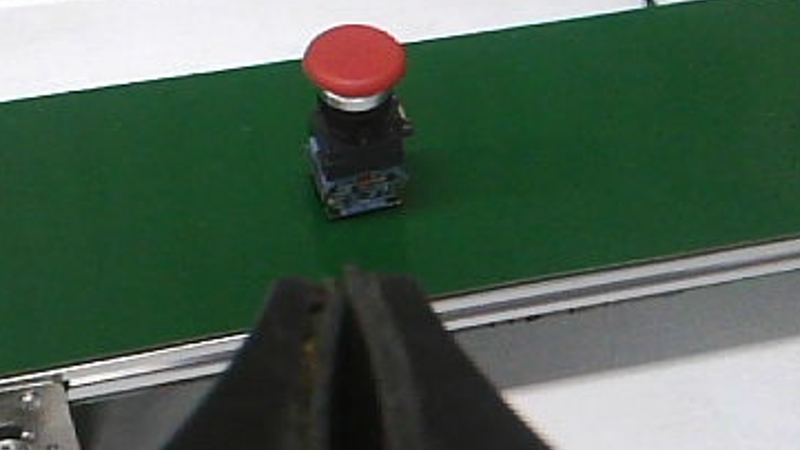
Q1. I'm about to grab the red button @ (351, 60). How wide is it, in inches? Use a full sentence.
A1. Measured across, the red button @ (351, 60) comes to 1.4 inches.

